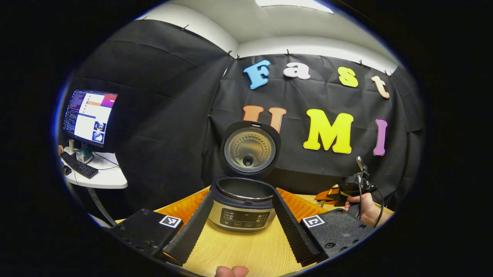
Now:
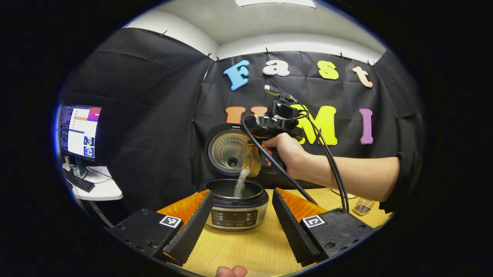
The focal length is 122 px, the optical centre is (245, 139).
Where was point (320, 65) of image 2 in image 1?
[340, 71]
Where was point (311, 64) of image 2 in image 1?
[331, 69]
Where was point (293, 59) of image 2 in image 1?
[314, 63]
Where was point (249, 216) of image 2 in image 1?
[260, 217]
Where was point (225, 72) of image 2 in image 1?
[245, 70]
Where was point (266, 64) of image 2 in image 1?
[287, 65]
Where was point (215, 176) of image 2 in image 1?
[226, 173]
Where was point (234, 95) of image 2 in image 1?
[253, 94]
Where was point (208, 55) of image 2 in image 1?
[229, 52]
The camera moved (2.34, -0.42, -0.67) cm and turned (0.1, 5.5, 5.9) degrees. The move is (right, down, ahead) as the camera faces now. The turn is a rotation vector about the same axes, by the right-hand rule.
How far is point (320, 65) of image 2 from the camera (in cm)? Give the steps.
Match in image 1: (340, 71)
Lens distortion: too large to triangulate
Depth ~ 67.2 cm
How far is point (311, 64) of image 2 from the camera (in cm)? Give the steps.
Match in image 1: (331, 69)
Lens distortion: too large to triangulate
Depth ~ 70.5 cm
